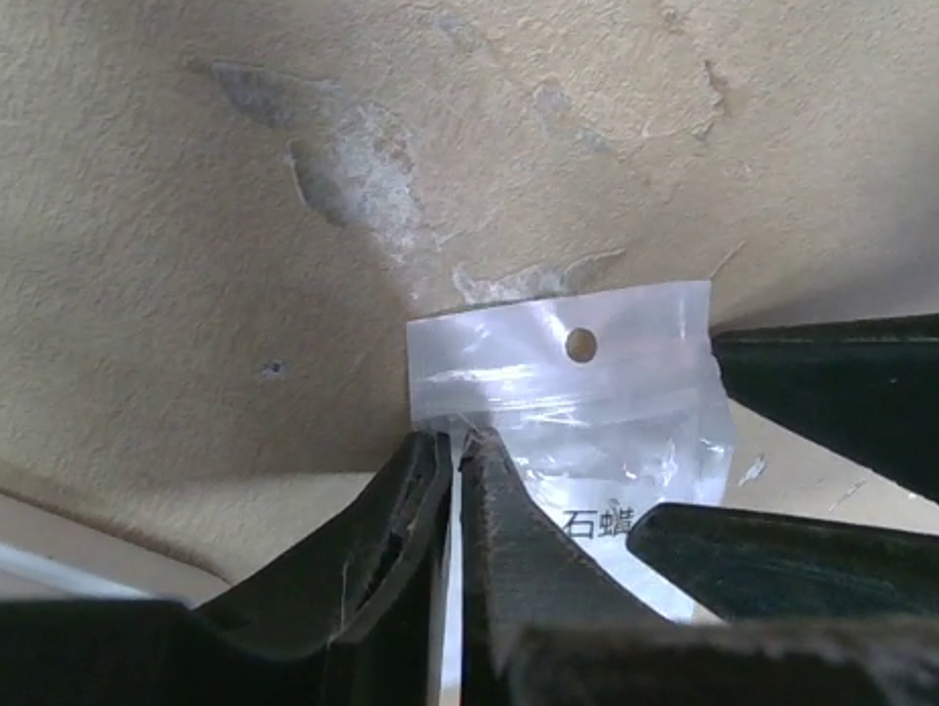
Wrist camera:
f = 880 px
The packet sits 2.7 cm from the gripper's fingertips.
